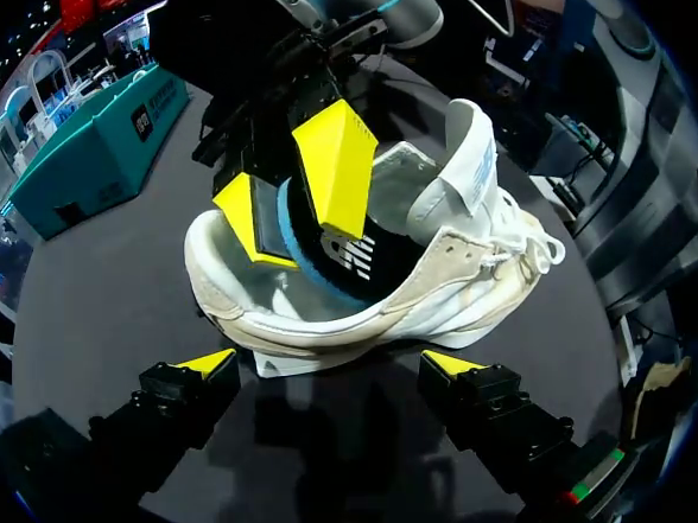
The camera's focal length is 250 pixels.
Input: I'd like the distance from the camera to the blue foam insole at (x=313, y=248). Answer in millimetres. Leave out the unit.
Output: 91
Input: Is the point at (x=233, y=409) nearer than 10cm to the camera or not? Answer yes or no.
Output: no
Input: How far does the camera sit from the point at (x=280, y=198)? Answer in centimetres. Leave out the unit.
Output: 9.0
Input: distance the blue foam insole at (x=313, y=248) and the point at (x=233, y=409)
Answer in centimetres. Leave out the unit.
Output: 15.0
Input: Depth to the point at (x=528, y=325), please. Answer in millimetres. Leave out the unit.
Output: 198
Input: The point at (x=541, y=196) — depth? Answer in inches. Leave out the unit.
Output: 12.0
